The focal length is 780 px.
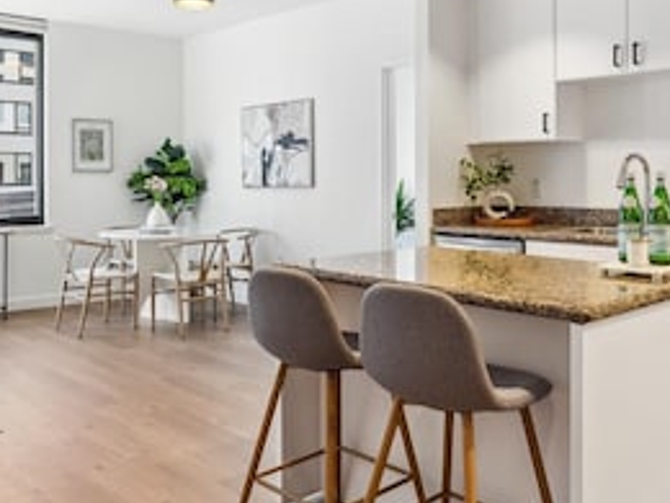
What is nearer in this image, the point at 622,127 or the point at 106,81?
the point at 622,127

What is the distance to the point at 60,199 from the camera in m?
7.10

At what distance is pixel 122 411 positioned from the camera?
404cm

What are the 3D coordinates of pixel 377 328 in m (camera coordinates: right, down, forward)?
(0.11, 0.19, 1.94)

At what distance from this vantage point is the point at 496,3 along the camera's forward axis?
443 centimetres

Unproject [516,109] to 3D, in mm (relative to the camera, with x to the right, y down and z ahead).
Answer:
(1044, -822, 4357)

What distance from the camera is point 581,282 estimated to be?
2182 mm

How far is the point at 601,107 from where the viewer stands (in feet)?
14.0

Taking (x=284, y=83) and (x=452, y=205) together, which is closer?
(x=452, y=205)

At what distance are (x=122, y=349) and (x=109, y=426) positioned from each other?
5.39 feet

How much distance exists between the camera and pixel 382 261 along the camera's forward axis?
2.72 m

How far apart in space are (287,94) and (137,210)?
2.12m

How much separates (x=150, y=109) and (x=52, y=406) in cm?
405

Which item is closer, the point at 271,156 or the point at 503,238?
the point at 503,238

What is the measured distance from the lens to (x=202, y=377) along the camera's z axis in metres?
4.65

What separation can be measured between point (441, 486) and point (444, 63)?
2.76 metres

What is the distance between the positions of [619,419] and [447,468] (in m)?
0.54

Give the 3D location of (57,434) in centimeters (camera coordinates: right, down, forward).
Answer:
(-128, 84, 373)

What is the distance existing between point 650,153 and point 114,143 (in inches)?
198

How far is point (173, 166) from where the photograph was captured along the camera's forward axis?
7.23 m

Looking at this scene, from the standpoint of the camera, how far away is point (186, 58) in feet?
25.2
